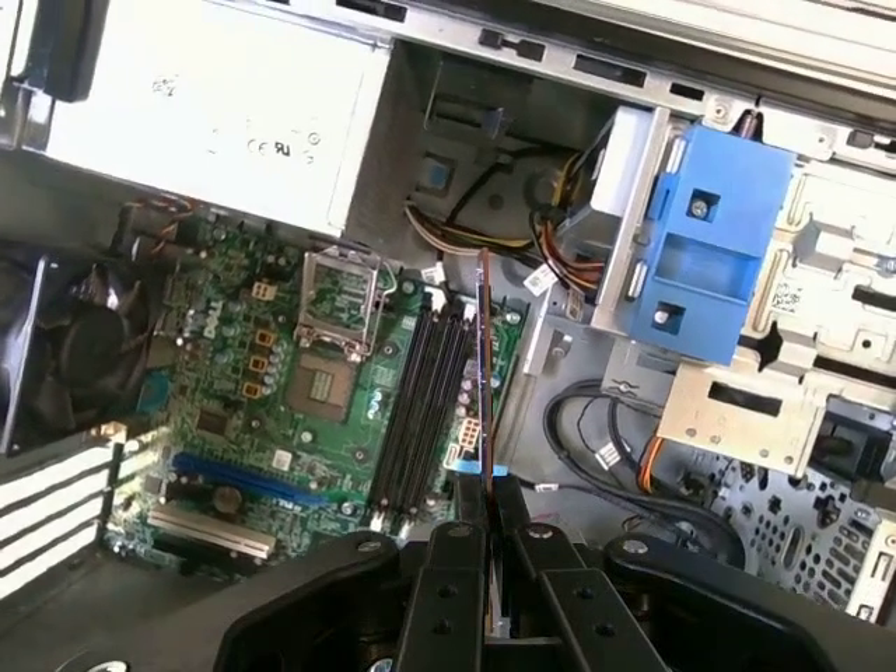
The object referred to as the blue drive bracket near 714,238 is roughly 82 millimeters long.
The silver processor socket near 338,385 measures 42 millimeters across.
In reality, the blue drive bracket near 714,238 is 45 millimeters wide.
